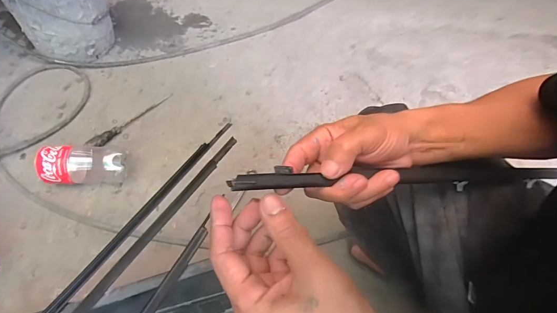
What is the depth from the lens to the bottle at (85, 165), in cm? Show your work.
Edges: (34, 165), (125, 165)
True size across the line of sight ≈ 22.6 cm
Apparent size = 125 - 34 = 91 px
Focal length ≈ 310 px
Depth = focal length · true size / apparent size = 310 · 22.6 / 91 = 77.0 cm
